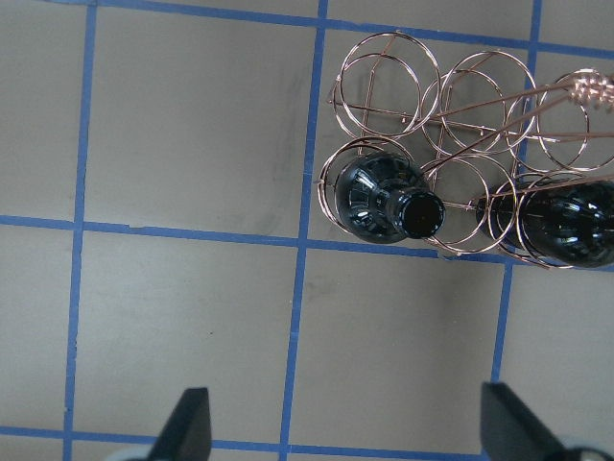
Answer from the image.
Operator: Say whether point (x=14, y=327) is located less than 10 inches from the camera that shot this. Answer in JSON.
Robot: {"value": false}
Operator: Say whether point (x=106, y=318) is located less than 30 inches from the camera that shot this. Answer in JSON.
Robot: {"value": true}
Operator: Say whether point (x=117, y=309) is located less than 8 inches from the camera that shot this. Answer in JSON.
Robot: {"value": false}
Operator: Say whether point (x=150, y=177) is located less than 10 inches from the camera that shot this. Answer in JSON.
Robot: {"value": false}
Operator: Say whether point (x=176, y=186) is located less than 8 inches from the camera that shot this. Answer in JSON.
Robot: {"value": false}
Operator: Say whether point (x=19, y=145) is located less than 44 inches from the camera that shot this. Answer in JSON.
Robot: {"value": true}
